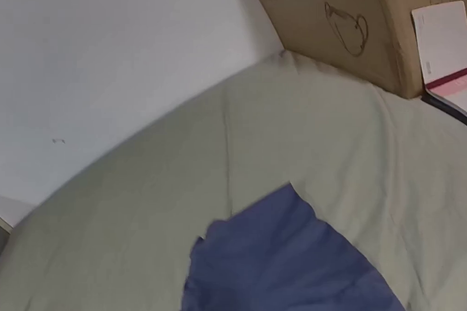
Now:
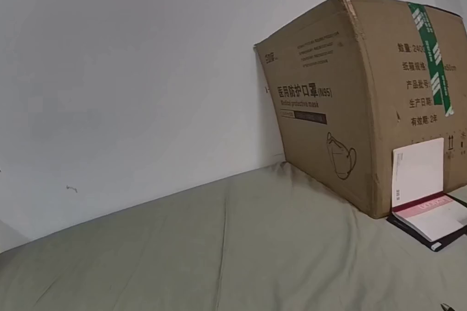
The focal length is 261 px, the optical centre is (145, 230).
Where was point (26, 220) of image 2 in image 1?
[26, 187]
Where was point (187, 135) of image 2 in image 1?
[164, 45]
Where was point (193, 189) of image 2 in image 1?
[187, 103]
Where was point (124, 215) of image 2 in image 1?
[120, 151]
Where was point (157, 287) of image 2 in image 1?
[160, 228]
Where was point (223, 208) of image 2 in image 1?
[223, 115]
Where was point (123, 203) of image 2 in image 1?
[117, 138]
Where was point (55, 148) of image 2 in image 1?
[27, 105]
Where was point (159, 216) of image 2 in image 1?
[155, 142]
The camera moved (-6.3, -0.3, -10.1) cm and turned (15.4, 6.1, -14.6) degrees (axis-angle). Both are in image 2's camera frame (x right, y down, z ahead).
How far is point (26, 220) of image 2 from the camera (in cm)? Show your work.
Match in image 1: (26, 187)
Lens distortion: too large to triangulate
Depth ≈ 121.7 cm
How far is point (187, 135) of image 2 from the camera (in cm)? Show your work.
Match in image 1: (164, 45)
Lens distortion: too large to triangulate
Depth ≈ 98.9 cm
